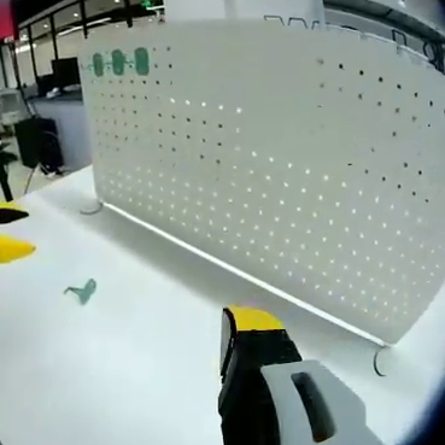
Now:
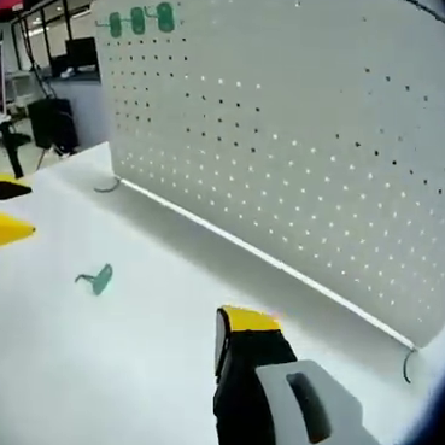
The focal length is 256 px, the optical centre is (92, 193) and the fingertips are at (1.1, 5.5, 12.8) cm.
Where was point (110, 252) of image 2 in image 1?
[94, 268]
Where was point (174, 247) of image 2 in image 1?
[151, 264]
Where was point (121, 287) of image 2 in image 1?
[104, 299]
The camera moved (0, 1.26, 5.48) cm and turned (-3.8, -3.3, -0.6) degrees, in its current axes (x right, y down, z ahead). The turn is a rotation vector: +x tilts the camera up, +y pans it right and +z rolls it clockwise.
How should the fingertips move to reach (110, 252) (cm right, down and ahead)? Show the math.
In image 1: (94, 268)
Lens distortion: small
With the camera's turn undone = (94, 268) rotated by (3.8, 3.3, 0.6) degrees = (108, 250)
Parallax in x = 108 - 110 = -2 px, too small to triangulate
Depth by eye ≈ 37.3 cm
Right of the camera ≈ 2.7 cm
Down from the camera ≈ 8.9 cm
From the fingertips = (right, down, depth) - fingertips = (2.7, 8.9, 37.3) - (1.1, 5.5, 12.8) = (1.6, 3.4, 24.5) cm
Between the fingers? no
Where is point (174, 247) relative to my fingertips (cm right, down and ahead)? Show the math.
In image 1: (151, 264)
Lens distortion: too large to triangulate
Depth by eye ≈ 35.9 cm
Right of the camera ≈ 12.2 cm
Down from the camera ≈ 8.1 cm
From the fingertips = (right, down, depth) - fingertips = (12.2, 8.1, 35.9) - (1.1, 5.5, 12.8) = (11.1, 2.6, 23.1) cm
Between the fingers? no
